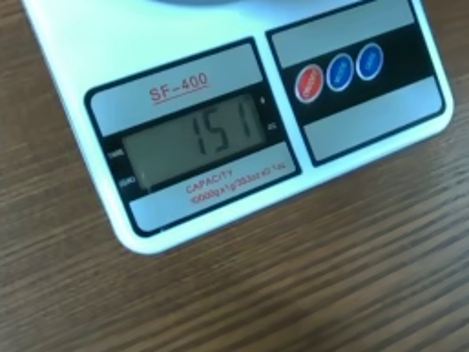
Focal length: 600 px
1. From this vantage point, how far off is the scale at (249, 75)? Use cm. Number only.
22.4
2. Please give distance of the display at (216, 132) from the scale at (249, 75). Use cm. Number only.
2.5
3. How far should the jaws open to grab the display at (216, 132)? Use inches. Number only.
0.8
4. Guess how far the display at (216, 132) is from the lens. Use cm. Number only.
21.9
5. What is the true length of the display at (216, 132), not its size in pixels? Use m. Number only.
0.050
